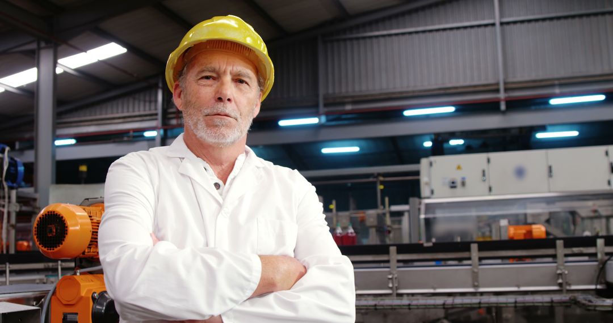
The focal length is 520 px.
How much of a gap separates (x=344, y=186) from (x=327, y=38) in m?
4.78

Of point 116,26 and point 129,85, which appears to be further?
point 129,85

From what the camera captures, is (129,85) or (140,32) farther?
(129,85)

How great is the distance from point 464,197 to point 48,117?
5360mm

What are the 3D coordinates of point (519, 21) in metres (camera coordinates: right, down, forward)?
(3.63, -2.39, 8.91)

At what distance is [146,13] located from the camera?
7.73 m

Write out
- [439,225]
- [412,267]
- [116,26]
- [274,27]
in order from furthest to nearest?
1. [274,27]
2. [116,26]
3. [439,225]
4. [412,267]

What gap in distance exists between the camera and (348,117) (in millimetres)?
9625

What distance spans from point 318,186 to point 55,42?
597 cm

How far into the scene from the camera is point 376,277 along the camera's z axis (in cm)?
378

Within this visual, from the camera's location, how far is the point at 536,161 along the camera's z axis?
602 cm

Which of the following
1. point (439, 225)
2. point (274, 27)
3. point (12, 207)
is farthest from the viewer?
point (274, 27)

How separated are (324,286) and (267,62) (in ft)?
1.98

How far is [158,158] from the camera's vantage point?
125 cm

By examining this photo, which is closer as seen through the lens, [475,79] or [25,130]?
[475,79]

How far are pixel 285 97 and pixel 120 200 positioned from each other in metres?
8.89

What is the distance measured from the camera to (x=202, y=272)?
3.20 ft

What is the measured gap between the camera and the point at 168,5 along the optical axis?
7.72 m

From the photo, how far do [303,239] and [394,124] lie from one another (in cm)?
791

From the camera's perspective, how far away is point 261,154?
1090 cm

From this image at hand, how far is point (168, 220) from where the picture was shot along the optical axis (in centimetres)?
116

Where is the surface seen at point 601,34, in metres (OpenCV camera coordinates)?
(4.85, -2.09, 8.62)

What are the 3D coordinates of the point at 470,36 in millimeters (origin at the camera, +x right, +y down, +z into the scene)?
(2858, -2185, 9141)
